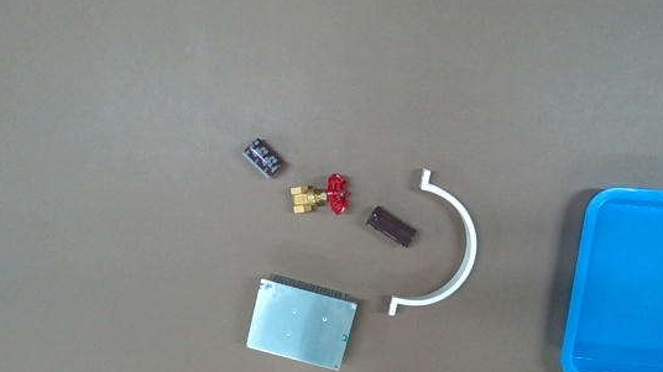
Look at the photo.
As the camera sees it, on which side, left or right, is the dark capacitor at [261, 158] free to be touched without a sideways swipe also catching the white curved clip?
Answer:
left
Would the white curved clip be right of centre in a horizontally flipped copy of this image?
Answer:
no
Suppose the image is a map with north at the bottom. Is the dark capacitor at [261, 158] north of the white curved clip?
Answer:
no
